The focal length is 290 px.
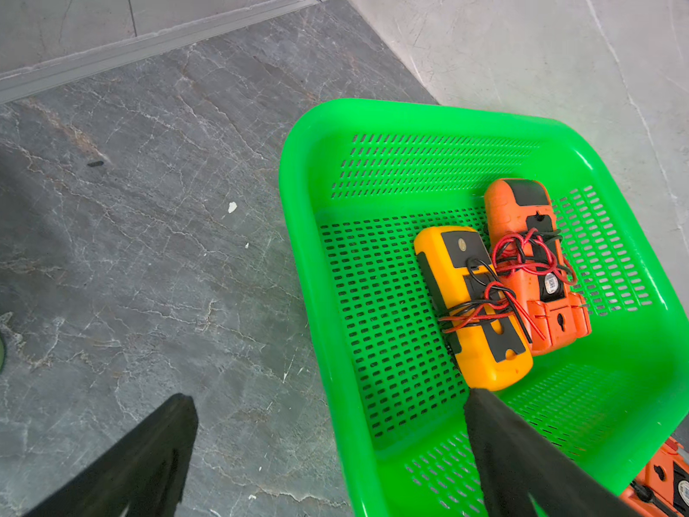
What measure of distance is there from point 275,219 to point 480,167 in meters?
0.225

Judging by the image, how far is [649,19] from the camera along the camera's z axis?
0.287m

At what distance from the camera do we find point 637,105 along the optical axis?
328 mm

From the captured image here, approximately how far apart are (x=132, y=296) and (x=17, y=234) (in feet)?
0.253

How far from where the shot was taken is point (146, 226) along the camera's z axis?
208 mm

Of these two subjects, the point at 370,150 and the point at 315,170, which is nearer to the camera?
the point at 315,170

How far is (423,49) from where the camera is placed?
0.416 meters

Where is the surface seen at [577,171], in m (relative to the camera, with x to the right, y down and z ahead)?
(0.262, -0.092, 0.335)

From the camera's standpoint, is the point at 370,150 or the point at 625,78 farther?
the point at 625,78

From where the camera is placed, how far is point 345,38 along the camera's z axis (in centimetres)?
37.4

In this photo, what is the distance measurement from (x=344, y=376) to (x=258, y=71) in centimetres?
30.1

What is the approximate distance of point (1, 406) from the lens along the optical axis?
5.97 inches

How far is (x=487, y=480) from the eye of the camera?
0.088m

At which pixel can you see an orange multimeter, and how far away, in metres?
(531, 268), 0.294 metres

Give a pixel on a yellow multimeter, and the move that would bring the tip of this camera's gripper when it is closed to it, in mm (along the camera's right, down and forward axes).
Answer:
[473,313], offset (109, -5, 148)

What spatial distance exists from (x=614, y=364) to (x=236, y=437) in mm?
355

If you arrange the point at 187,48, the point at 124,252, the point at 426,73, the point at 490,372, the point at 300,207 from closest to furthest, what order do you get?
1. the point at 300,207
2. the point at 124,252
3. the point at 490,372
4. the point at 187,48
5. the point at 426,73

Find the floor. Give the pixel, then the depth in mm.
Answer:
(142, 224), 207 mm

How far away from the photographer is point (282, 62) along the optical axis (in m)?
0.315

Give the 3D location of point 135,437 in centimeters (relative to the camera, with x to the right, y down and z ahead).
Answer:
(-5.1, 4.0, 6.9)

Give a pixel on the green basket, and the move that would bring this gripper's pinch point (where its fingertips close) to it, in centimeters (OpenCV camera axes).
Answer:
[298,250], offset (-2.0, -5.1, 5.3)
